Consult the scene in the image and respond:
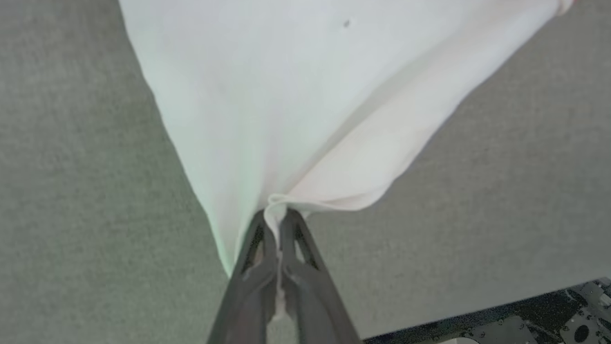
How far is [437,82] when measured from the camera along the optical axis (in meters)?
0.11

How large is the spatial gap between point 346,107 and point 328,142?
1.2 centimetres

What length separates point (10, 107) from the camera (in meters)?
0.10

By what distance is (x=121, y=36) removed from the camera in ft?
0.33

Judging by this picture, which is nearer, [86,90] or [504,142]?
[86,90]

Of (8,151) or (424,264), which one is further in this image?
(424,264)

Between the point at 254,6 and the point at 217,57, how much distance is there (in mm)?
19

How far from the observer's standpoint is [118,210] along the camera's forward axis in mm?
113

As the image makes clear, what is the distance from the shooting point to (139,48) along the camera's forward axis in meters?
0.10

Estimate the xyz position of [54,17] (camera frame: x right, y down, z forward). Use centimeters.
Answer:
(-7.7, -4.8, 9.6)

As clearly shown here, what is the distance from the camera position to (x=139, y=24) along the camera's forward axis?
9.8 centimetres

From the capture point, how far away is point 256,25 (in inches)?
3.96

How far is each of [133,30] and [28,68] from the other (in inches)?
1.42

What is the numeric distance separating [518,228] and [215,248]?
0.12 m

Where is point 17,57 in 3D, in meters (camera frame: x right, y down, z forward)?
(-0.089, -0.036, 0.097)

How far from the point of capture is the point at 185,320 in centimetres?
13.2

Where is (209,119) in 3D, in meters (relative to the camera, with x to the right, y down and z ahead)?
(-0.030, -0.017, 0.106)

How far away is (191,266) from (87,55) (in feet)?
0.26

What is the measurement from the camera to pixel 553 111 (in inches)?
5.24

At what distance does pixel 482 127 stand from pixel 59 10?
0.489ft
